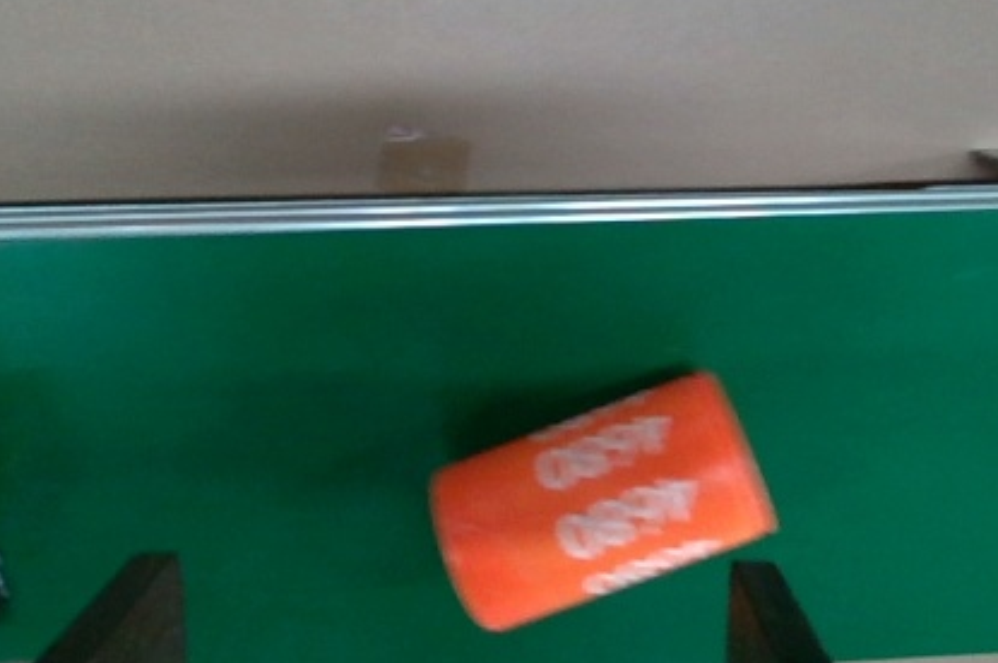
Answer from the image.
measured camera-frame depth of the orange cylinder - 9 inches.
